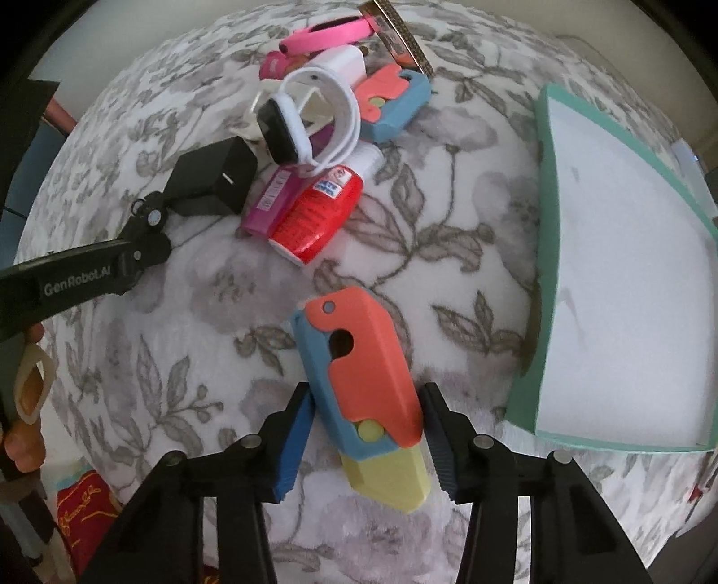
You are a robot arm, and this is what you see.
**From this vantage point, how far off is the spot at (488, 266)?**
Measured from the camera, the spot at (488, 266) is 128 mm away.

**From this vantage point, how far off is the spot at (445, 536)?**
Measured from the camera, the spot at (445, 536) is 110 mm away.

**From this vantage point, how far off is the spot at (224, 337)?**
Measured from the camera, the spot at (224, 337) is 134 mm away.

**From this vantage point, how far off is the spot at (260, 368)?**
Measured from the camera, the spot at (260, 368) is 130 mm away.

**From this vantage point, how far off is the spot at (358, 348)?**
Measured from the camera, the spot at (358, 348) is 106 mm away.

